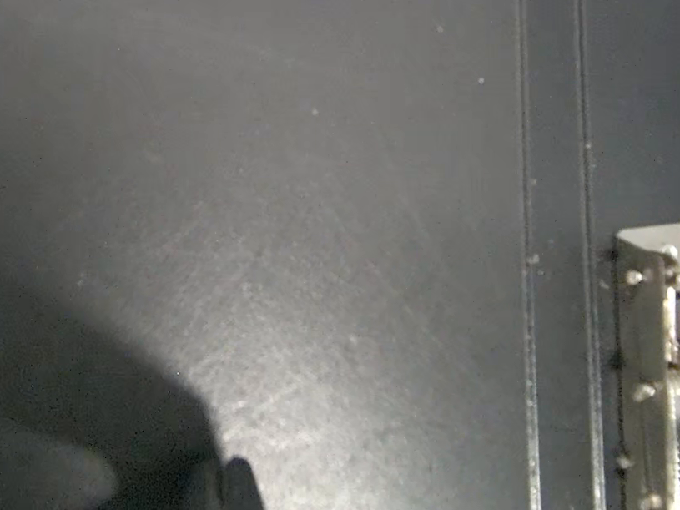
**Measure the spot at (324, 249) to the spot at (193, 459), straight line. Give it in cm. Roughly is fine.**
4 centimeters.

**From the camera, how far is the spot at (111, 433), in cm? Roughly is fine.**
9 centimeters.

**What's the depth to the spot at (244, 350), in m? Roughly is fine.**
0.10 meters.

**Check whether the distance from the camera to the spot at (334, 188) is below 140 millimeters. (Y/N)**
Y.

